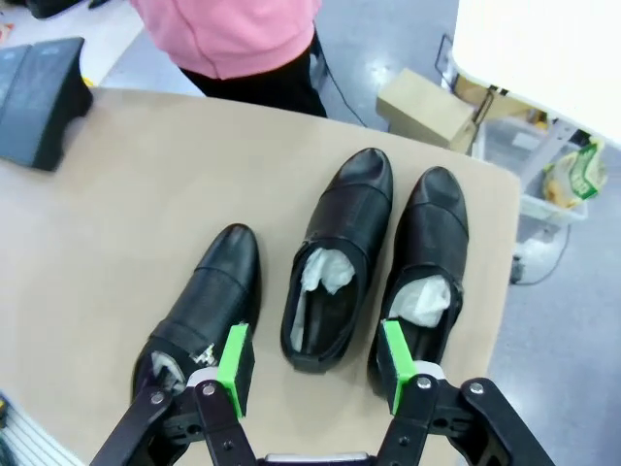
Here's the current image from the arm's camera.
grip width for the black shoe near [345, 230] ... 7 cm
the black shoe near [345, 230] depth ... 34 cm
